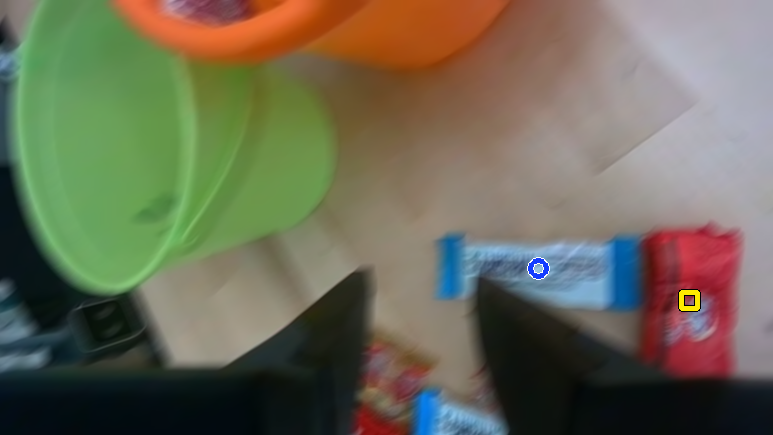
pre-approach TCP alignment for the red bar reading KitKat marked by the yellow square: Right 11 cm, then down 3 cm.
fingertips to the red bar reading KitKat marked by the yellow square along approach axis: 4 cm.
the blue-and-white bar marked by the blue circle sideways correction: Right 6 cm.
